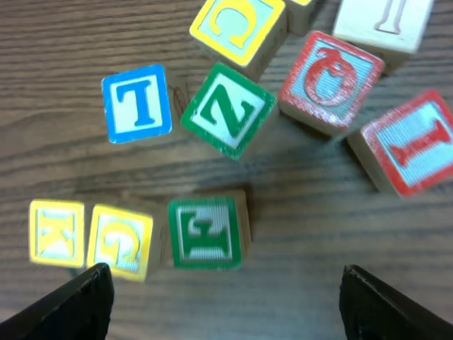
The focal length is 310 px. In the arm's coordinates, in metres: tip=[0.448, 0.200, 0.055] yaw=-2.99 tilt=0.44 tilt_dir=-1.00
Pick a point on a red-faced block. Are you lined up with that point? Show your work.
Red-faced block: at (335, 72)
Where the gripper would land: (238, 253)
Error right in the image ≈ 0.036 m
Error up in the image ≈ 0.070 m
Image right, in the arm's axes = (cos(yaw), sin(yaw)) = (cos(-2.99), sin(-2.99)) = (-0.989, -0.151)
Image up, in the arm's axes = (-sin(yaw), cos(yaw)) = (0.151, -0.989)
Move = error right × image right + error up × image up = 0.036 × (-0.989, -0.151) + 0.070 × (0.151, -0.989) = (-0.025, -0.075) m
Goal = tip + move = (0.448, 0.200) + (-0.025, -0.075) = (0.423, 0.125) m
Length of the move = √((-0.025)² + (-0.075)²) = 0.079 m
Lined up (within 0.02 m)? 0.079 ≥ 0.02, so no
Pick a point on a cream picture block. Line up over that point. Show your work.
Cream picture block: at (381, 25)
Where the gripper would land: (238, 253)
Error right in the image ≈ 0.052 m
Error up in the image ≈ 0.087 m
Image right, in the arm's axes = (cos(yaw), sin(yaw)) = (cos(-2.99), sin(-2.99)) = (-0.989, -0.151)
Image up, in the arm's axes = (-sin(yaw), cos(yaw)) = (0.151, -0.989)
Move = error right × image right + error up × image up = 0.052 × (-0.989, -0.151) + 0.087 × (0.151, -0.989) = (-0.038, -0.094) m
Goal = tip + move = (0.448, 0.200) + (-0.038, -0.094) = (0.410, 0.106) m
Length of the move = √((-0.038)² + (-0.094)²) = 0.101 m
Lined up already (within 0.02 m)? 0.101 ≥ 0.02, so no
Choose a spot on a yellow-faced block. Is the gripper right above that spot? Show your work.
Yellow-faced block: at (56, 218)
Where the gripper would land: (238, 253)
Error right in the image ≈ -0.085 m
Error up in the image ≈ 0.010 m
Image right, in the arm's axes = (cos(yaw), sin(yaw)) = (cos(-2.99), sin(-2.99)) = (-0.989, -0.151)
Image up, in the arm's axes = (-sin(yaw), cos(yaw)) = (0.151, -0.989)
Move = error right × image right + error up × image up = -0.085 × (-0.989, -0.151) + 0.010 × (0.151, -0.989) = (0.086, 0.003) m
Goal = tip + move = (0.448, 0.200) + (0.086, 0.003) = (0.534, 0.203) m
Length of the move = √(0.086² + 0.003²) = 0.086 m
Lined up (within 0.02 m)? 0.086 ≥ 0.02, so no
